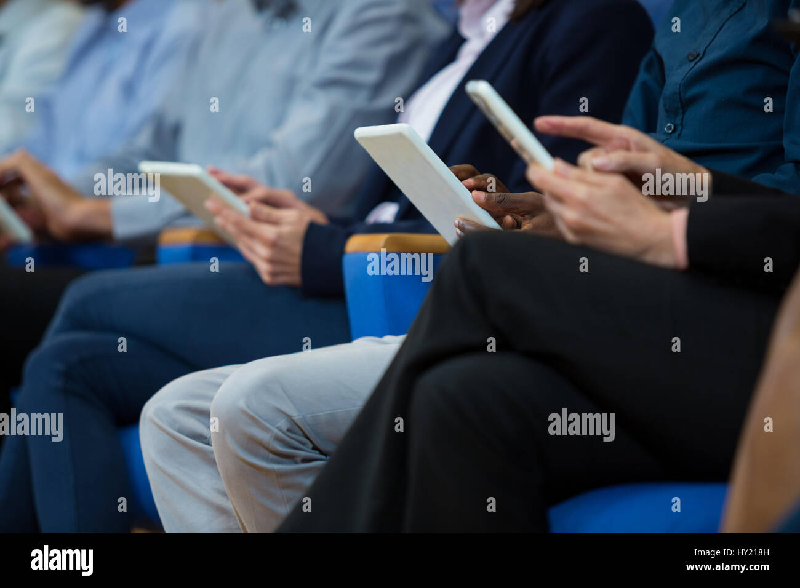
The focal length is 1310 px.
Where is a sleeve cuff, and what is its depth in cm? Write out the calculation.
Location: (323, 260)
Edge pixels: (320, 296), (325, 225)
Apparent size = √((325 - 320)² + (296 - 225)²) = 71 px
Actual size ≈ 12.2 cm
Distance = focal length × actual size / apparent size = 1310 × 12.2 / 71 = 225.1 cm
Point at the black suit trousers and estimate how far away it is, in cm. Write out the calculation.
Location: (533, 372)
Edge pixels: (280, 528), (776, 304)
Apparent size = √((776 - 280)² + (528 - 304)²) = 544 px
Actual size ≈ 61.9 cm
Distance = focal length × actual size / apparent size = 1310 × 61.9 / 544 = 149.1 cm
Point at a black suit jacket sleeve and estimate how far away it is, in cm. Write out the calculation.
Location: (740, 186)
Edge pixels: (711, 181), (796, 197)
Apparent size = √((796 - 711)² + (197 - 181)²) = 86 px
Actual size ≈ 10.8 cm
Distance = focal length × actual size / apparent size = 1310 × 10.8 / 86 = 164.5 cm
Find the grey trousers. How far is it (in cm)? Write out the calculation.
Location: (253, 434)
Edge pixels: (154, 494), (402, 341)
Apparent size = √((402 - 154)² + (494 - 341)²) = 291 px
Actual size ≈ 40.3 cm
Distance = focal length × actual size / apparent size = 1310 × 40.3 / 291 = 181.4 cm
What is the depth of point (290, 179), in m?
2.713
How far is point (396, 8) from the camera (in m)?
2.729
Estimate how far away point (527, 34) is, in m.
2.278
